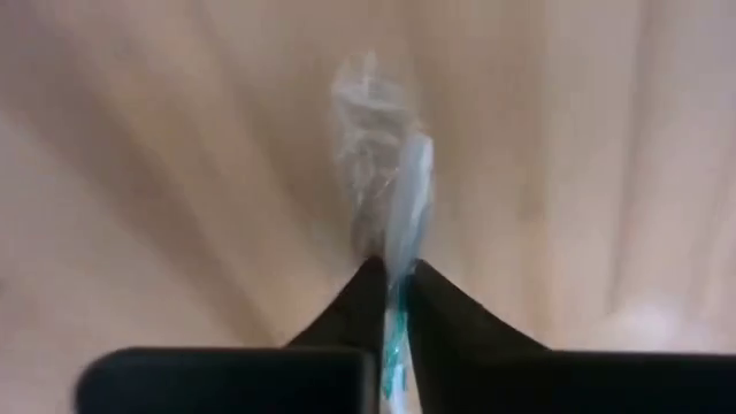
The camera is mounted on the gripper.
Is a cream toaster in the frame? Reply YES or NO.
NO

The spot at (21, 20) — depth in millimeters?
70 mm

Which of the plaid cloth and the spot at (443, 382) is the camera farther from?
no plaid cloth in view

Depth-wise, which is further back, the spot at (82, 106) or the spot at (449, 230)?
the spot at (449, 230)

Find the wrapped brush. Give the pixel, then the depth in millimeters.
(403, 190), 100 mm

